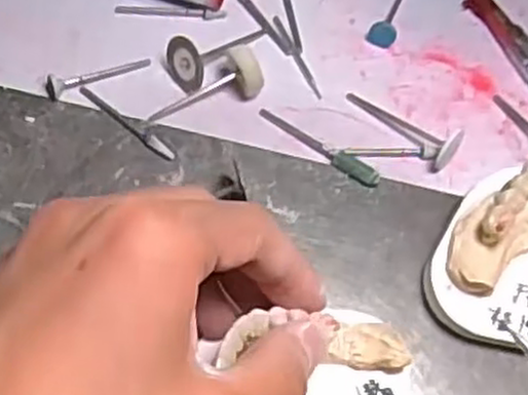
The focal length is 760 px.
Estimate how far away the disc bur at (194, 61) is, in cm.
30.7
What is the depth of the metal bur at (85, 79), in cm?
30.3
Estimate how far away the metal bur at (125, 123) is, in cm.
29.5
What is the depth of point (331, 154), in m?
0.290
